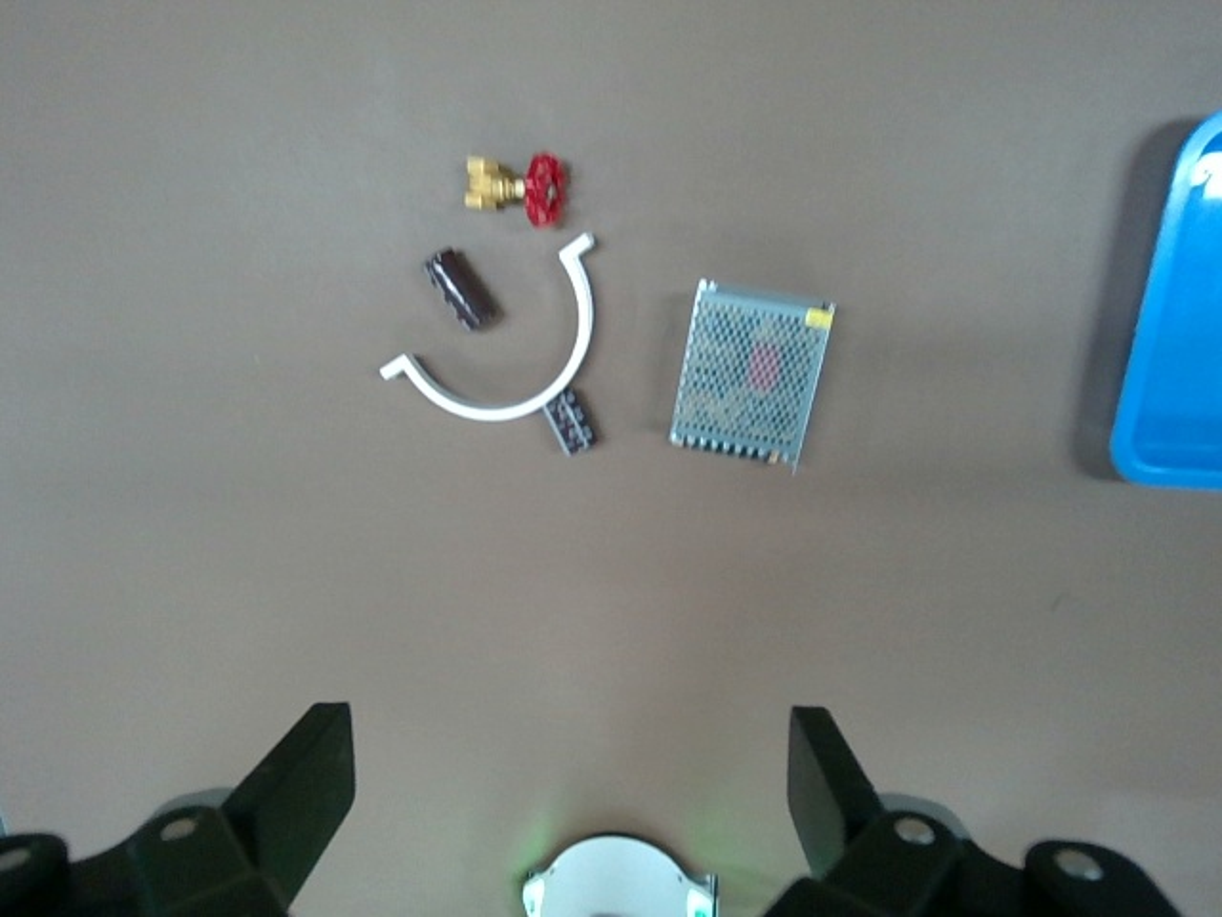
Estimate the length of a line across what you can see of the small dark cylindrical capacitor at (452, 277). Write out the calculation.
Actual size: about 6.2 cm
Edges: (435, 253), (484, 321)
Size in the image = sqrt((484 - 435)^2 + (321 - 253)^2) = 84 px
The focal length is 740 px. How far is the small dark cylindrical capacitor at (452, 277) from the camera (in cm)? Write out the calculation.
Distance = focal length * actual size / size in the image = 740 * 6.2 / 84 = 54.6 cm
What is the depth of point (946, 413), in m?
0.584
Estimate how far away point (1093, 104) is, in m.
0.516
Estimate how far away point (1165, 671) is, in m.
0.629
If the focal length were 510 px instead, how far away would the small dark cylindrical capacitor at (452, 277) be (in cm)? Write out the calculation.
Distance = focal length * actual size / size in the image = 510 * 6.2 / 84 = 37.6 cm
